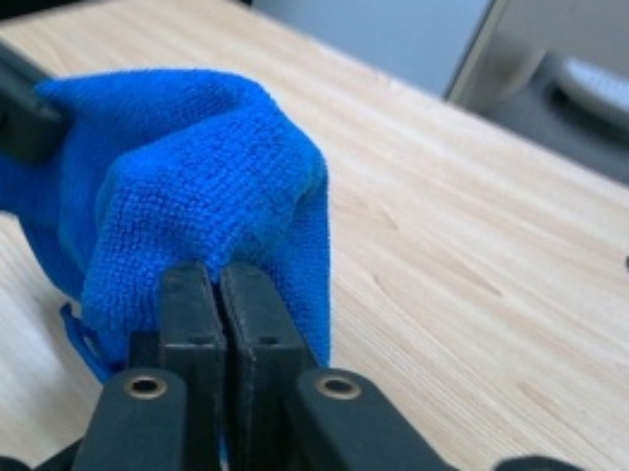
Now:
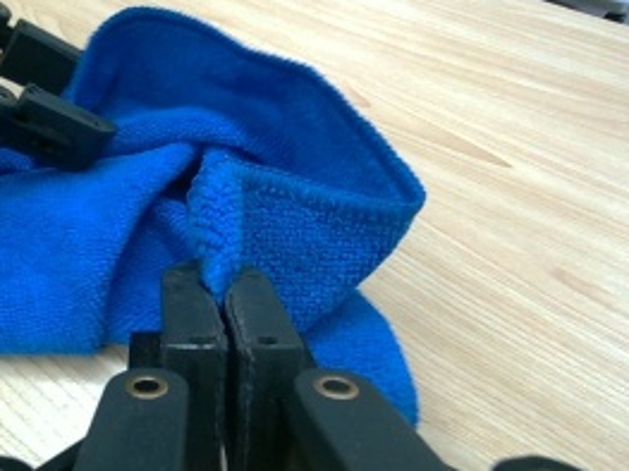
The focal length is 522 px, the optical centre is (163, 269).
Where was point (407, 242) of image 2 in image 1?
[407, 343]
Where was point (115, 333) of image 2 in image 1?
hidden
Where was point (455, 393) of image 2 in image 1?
hidden
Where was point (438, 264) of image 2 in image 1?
[430, 364]
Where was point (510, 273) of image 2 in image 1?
[484, 380]
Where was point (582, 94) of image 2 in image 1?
[573, 243]
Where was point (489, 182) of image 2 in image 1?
[481, 306]
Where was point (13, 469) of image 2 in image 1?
on the gripper
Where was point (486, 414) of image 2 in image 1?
out of view
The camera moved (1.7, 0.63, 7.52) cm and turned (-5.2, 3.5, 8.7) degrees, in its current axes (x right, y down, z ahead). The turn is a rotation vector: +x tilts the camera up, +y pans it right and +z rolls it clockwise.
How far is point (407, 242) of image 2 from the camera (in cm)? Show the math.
In image 1: (407, 343)
Lens distortion: small
With the camera's turn undone = (407, 343) rotated by (5.2, -3.5, -8.7) degrees = (373, 260)
Shift in x = 373 − 407 = -34 px
Pixels from centre = 373 − 163 = 210 px
Depth = (focal length × move right − pixels from centre × move ahead) / shift = (522 × 1.7 − 210 × 7.52) / (-34) = (887.4 − 1579.2) / (-34) = -691.8 / (-34) = 20.3 cm
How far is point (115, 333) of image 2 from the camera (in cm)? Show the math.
In image 1: hidden, so can't triangulate
Depth by eye ≈ 17.7 cm
